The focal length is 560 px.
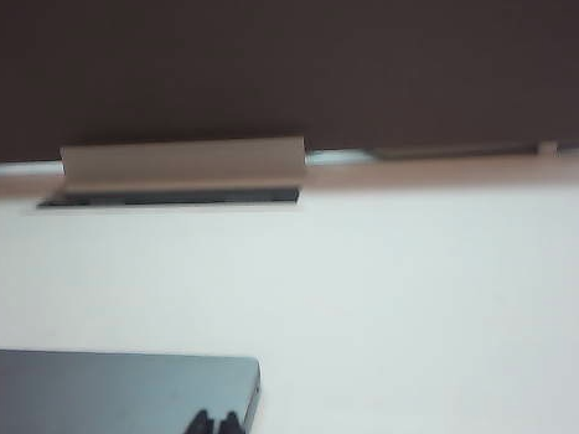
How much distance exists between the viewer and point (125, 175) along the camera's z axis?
2.705ft

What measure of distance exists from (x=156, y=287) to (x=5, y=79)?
47.1cm

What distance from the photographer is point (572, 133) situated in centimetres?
73.1

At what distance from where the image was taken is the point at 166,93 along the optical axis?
0.785 metres

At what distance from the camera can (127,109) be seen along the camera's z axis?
2.650 ft

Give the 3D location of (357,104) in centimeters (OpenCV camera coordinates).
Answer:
(9.0, -14.9, 75.2)

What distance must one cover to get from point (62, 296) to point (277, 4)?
0.427 metres

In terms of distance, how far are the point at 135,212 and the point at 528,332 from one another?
486mm

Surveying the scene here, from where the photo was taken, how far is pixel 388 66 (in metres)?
0.719

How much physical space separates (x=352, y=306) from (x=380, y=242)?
12.0cm

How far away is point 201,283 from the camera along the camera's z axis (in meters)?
0.551

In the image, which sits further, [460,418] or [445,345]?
[445,345]

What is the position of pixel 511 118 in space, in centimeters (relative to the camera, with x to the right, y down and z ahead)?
(28.3, -12.6, 73.1)

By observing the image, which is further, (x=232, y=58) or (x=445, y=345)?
(x=232, y=58)

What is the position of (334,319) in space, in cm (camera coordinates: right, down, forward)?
(3.8, 8.7, 47.9)

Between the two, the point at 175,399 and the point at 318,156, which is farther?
the point at 318,156

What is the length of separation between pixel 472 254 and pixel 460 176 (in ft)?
0.662

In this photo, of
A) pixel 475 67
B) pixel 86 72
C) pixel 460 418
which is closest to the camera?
pixel 460 418

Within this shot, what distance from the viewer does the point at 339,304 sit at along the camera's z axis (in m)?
0.497

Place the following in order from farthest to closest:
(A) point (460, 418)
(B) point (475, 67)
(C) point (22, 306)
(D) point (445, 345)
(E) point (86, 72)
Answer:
(E) point (86, 72) → (B) point (475, 67) → (C) point (22, 306) → (D) point (445, 345) → (A) point (460, 418)

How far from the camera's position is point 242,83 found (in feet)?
2.494

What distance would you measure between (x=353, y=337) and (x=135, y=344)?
0.182m

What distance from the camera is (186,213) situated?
706 millimetres
